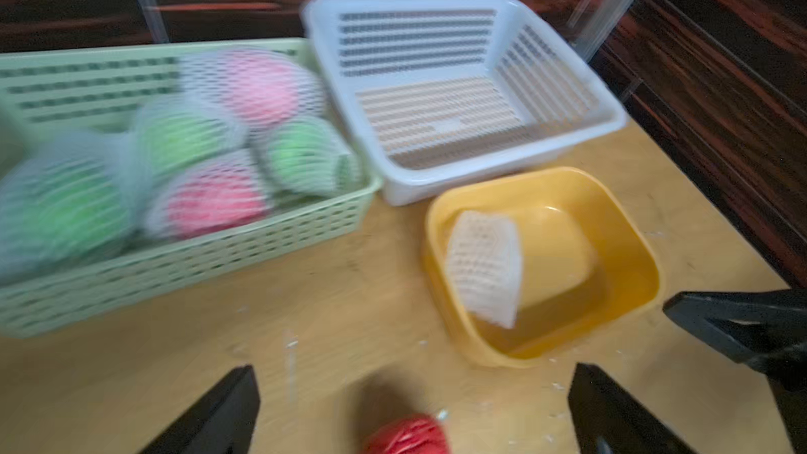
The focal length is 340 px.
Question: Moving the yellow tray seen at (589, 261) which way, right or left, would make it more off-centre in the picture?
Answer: Right

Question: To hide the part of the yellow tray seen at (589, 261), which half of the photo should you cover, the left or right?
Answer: Right

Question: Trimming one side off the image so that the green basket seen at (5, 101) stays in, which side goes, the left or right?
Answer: Right

